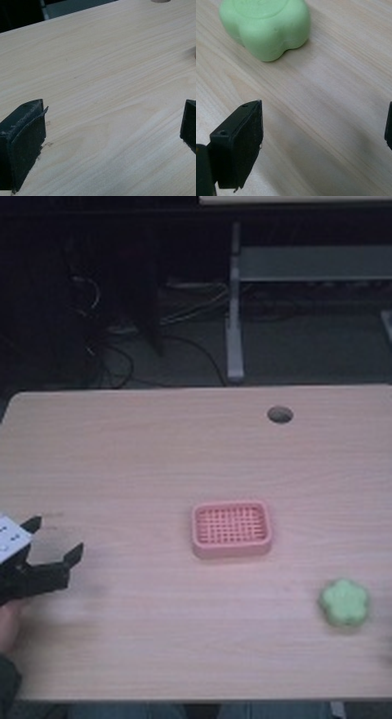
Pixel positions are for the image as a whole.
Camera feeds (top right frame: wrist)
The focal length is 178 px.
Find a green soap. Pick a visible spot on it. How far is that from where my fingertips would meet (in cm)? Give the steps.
Where the fingertips would meet: at (320, 108), depth ~ 11.2 cm
Green soap: at (267, 26), depth ~ 11.5 cm
Forward = object depth - fingertip depth = 11.5 - 11.2 = 0.3 cm
Right of the fingertips ~ -3.4 cm
Down from the fingertips ~ -5.3 cm
Total distance = sqrt(forward**2 + right**2 + down**2) = sqrt(0.3**2 + (-3.4)**2 + (-5.3)**2) = 6.3 cm
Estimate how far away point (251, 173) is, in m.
0.12
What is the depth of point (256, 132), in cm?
8.5
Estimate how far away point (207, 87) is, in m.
0.14
